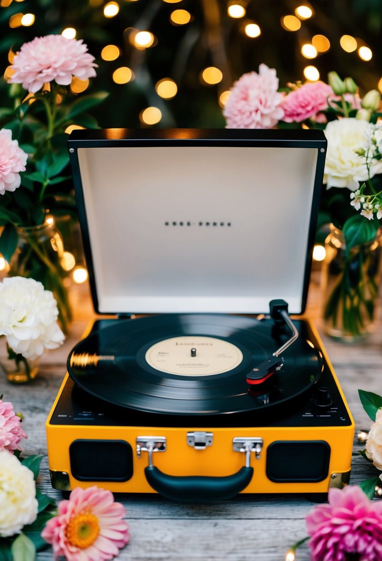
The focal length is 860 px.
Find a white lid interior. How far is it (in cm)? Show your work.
Pixel: (195, 248)
Edges: (88, 226), (308, 225)
Size in the image = sqrt((308 - 88)^2 + (226 - 225)^2) = 220 px
True size ≈ 29.9 cm
Distance = focal length * true size / size in the image = 860 * 29.9 / 220 = 116.9 cm
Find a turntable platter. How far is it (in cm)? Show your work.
Pixel: (191, 365)
Edges: (67, 363), (321, 365)
Size in the image = sqrt((321 - 67)^2 + (365 - 363)^2) = 254 px
True size ≈ 30.4 cm
Distance = focal length * true size / size in the image = 860 * 30.4 / 254 = 102.9 cm
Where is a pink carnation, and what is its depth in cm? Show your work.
Pixel: (51, 62)
Edges: (12, 67), (92, 56)
Size in the image = sqrt((92 - 12)^2 + (67 - 56)^2) = 81 px
True size ≈ 10.4 cm
Distance = focal length * true size / size in the image = 860 * 10.4 / 81 = 110.4 cm
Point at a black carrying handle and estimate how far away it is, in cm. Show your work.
Pixel: (198, 485)
Edges: (149, 483), (246, 486)
Size in the image = sqrt((246 - 149)^2 + (486 - 483)^2) = 97 px
True size ≈ 10.4 cm
Distance = focal length * true size / size in the image = 860 * 10.4 / 97 = 92.2 cm
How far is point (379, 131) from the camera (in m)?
1.099
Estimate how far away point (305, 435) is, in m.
0.936
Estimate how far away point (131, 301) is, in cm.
122.3
